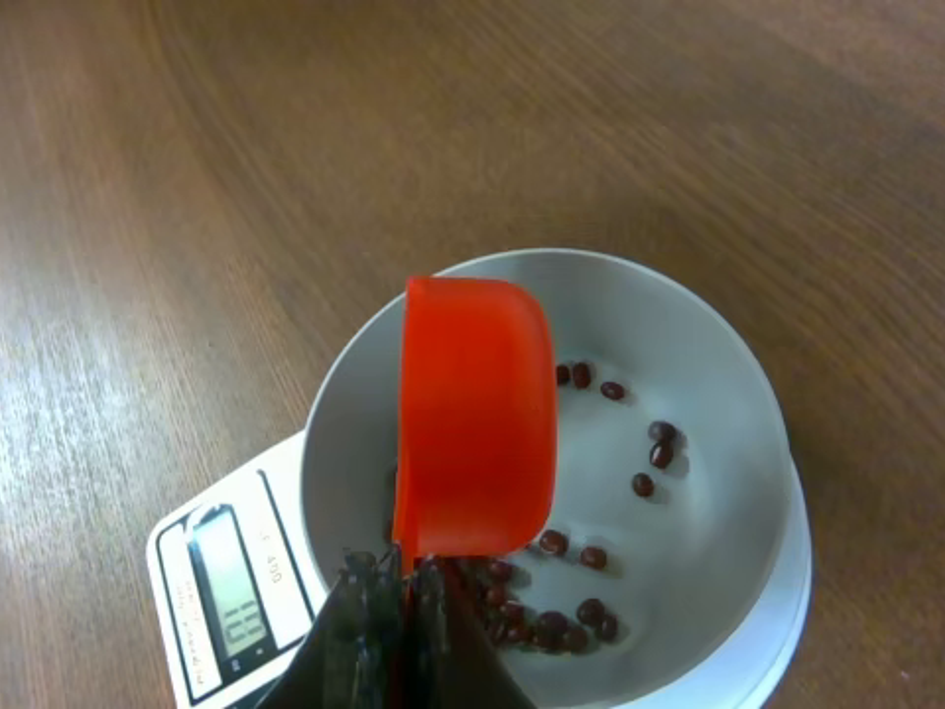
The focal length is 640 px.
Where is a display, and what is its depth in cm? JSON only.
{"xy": [231, 589], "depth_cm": 23.7}
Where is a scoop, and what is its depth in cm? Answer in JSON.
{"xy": [477, 461], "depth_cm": 10.3}
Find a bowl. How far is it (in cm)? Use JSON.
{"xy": [692, 540], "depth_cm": 17.7}
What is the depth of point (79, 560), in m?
0.284
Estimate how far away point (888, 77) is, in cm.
28.5
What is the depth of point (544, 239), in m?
0.296
